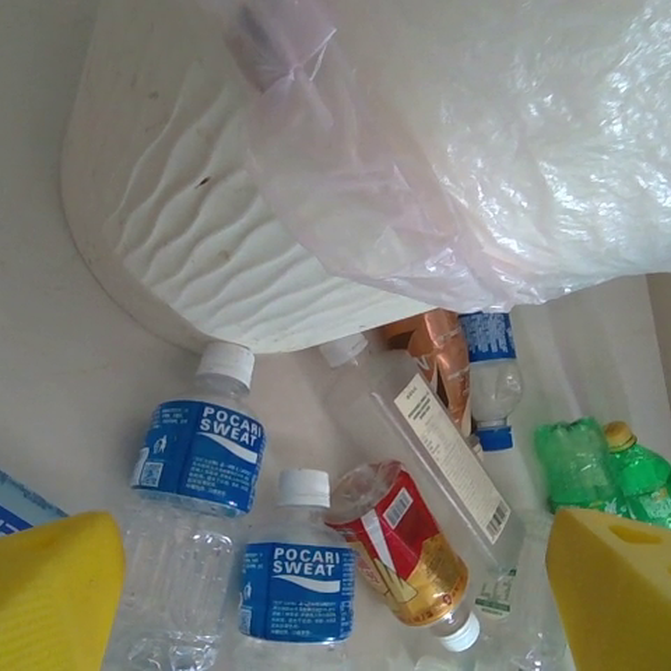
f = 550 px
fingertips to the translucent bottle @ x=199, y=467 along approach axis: 0.141 m.
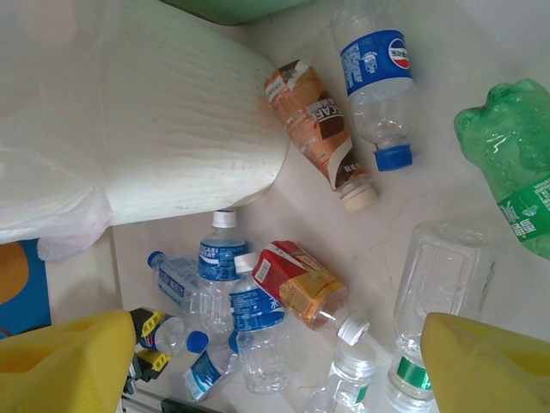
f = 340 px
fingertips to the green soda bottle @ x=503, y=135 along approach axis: 0.150 m.
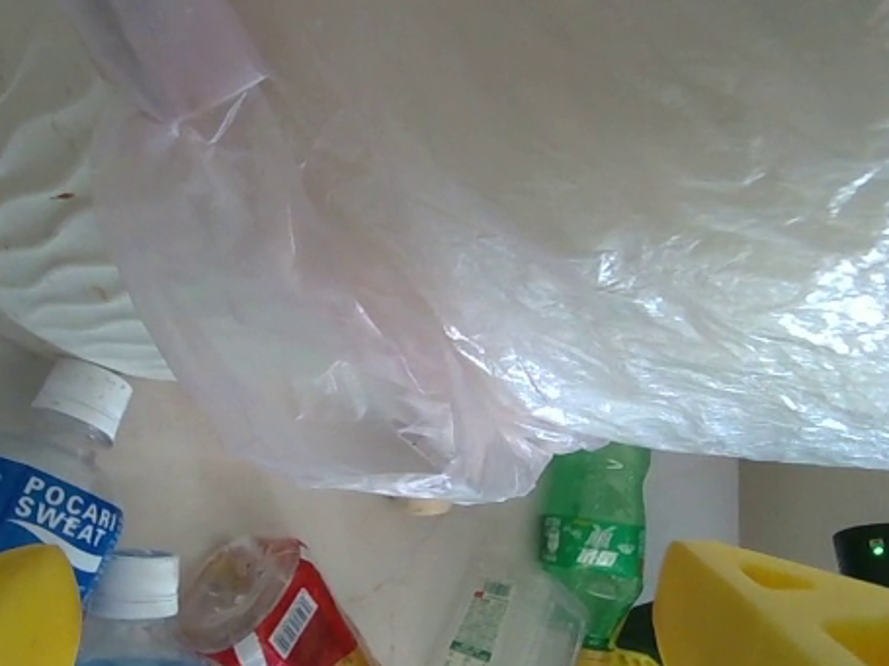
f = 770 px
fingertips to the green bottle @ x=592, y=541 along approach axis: 0.291 m.
